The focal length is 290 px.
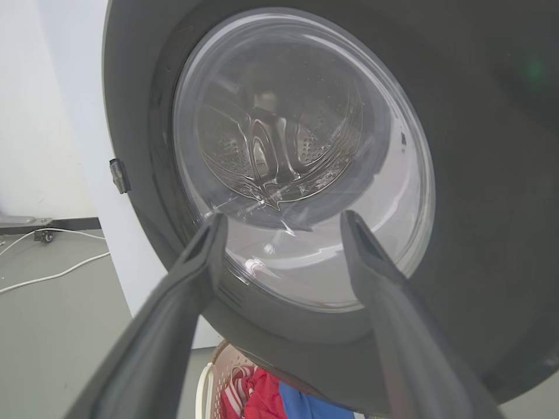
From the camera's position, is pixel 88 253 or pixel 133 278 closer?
pixel 133 278

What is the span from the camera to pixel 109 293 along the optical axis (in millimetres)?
841

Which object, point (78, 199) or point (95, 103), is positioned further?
point (78, 199)

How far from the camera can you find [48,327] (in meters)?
0.74

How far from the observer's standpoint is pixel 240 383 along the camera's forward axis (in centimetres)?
53.0

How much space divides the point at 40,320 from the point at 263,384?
0.65 metres

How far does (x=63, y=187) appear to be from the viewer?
104.3 cm

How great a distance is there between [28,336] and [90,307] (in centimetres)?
14.0

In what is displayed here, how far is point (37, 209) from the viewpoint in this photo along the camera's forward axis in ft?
3.50

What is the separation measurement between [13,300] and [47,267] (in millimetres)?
142

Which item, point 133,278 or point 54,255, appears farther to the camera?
point 54,255

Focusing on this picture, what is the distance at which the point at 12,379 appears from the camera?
621 mm

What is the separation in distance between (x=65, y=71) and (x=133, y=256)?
0.960ft

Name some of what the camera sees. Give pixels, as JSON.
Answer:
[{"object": "door", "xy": [508, 175]}]

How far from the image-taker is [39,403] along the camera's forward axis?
57.8 cm

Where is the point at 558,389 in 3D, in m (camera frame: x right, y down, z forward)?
(0.589, 0.383, 0.553)

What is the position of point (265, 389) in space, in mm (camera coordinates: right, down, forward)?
(-22, 294, 474)

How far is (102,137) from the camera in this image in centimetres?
40.2
